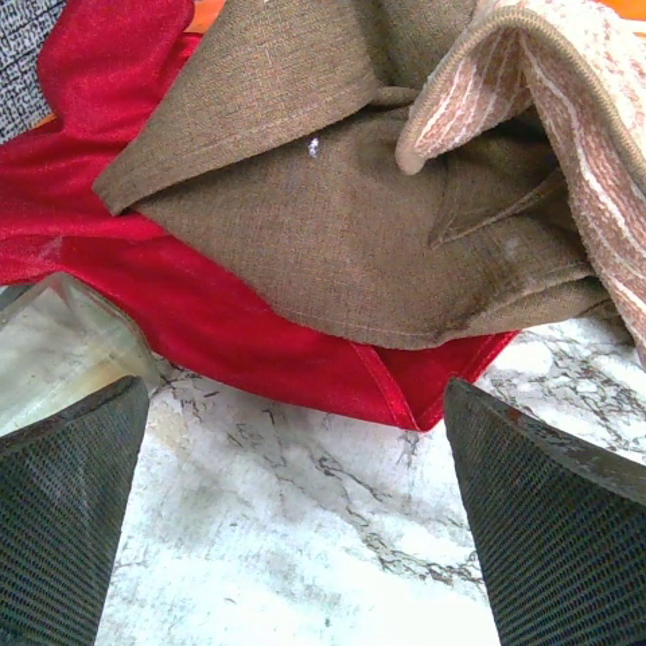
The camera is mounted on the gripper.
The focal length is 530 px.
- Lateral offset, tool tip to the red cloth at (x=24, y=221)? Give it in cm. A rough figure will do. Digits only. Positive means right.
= -12
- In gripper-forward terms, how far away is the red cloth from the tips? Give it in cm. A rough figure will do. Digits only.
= 11
